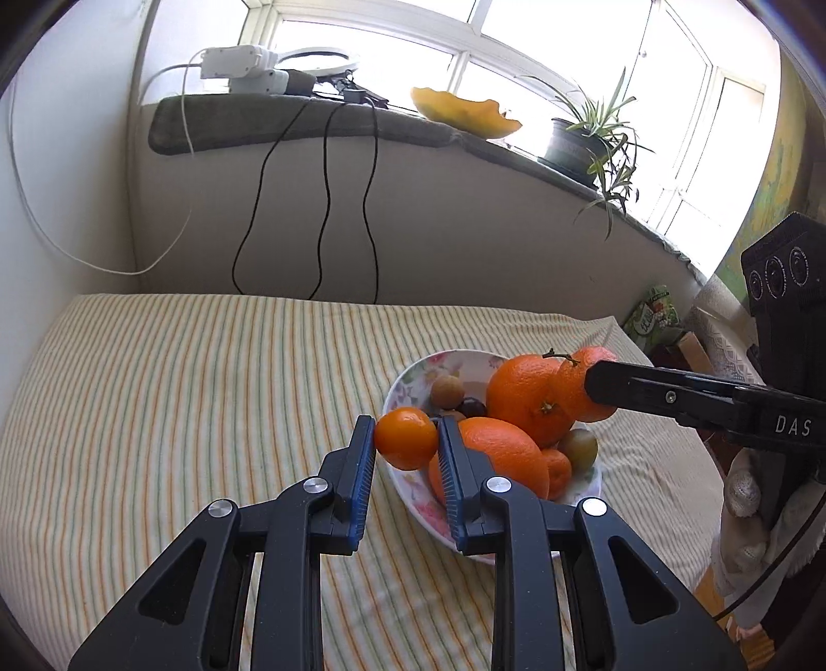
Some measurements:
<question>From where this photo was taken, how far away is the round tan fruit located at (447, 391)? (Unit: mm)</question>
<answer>The camera is 221 mm from the round tan fruit located at (447, 391).</answer>
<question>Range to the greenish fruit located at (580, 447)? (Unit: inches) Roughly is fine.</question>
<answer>8 in or so.</answer>
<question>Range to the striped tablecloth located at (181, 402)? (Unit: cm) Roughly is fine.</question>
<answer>About 18 cm from the camera.</answer>
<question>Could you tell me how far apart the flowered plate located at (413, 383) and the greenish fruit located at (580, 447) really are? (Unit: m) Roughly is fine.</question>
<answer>Just about 0.13 m.</answer>
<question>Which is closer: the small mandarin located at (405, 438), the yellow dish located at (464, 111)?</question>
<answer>The nearer one is the small mandarin.</answer>
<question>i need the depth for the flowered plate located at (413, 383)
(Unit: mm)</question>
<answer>I'd say 226 mm.</answer>
